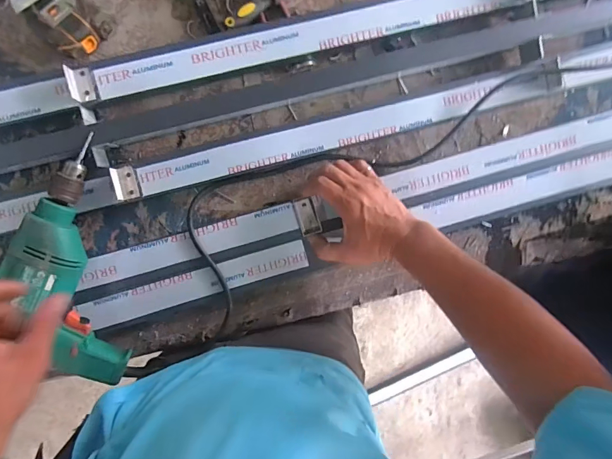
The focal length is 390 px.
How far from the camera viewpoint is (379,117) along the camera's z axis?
532 millimetres

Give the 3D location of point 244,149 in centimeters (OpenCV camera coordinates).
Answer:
(-8.0, -10.4, 50.2)

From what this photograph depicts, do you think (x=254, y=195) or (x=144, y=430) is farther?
(x=254, y=195)

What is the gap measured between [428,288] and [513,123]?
11.96 inches

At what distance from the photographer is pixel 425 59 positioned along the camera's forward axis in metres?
0.558

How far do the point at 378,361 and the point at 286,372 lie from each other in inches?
40.66

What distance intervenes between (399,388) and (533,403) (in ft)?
3.767

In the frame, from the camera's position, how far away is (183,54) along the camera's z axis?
0.479m

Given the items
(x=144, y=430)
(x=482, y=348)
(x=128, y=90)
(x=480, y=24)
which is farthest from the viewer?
(x=480, y=24)

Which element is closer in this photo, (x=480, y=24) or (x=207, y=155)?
(x=207, y=155)

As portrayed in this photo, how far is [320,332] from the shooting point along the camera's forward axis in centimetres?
56.9

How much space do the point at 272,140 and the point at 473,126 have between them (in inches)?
11.56

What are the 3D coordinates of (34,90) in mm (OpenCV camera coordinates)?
(-330, -169, 452)

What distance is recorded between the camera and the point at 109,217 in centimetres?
51.4

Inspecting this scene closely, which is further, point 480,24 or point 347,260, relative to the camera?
point 480,24

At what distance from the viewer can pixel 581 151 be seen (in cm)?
56.6

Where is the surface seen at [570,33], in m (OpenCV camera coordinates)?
(0.380, -0.284, 0.587)

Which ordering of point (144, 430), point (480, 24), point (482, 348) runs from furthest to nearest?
point (480, 24)
point (482, 348)
point (144, 430)

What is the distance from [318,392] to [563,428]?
227 millimetres

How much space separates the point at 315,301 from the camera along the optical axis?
0.557 meters

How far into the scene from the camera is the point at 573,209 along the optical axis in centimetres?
60.4

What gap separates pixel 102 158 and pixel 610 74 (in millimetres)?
710

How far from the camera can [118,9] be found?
49.7cm
